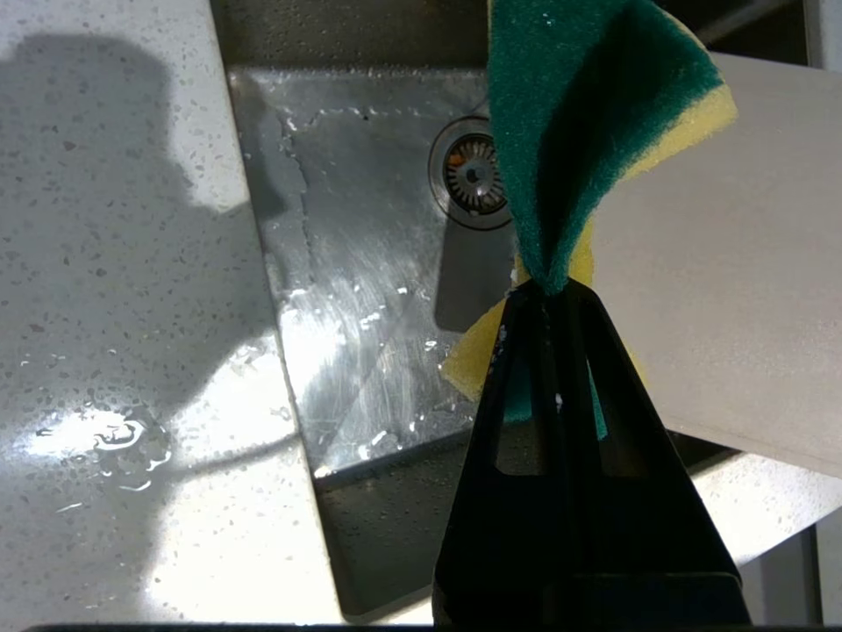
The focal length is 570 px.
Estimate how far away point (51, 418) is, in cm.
26.2
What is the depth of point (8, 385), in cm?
25.5
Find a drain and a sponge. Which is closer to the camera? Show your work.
Drain: pixel (467, 185), depth ≈ 61.2 cm
Sponge: pixel (565, 73), depth ≈ 12.2 cm
Compare the depths: 12.2 < 61.2
Closer to the camera: sponge
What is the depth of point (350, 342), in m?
0.548
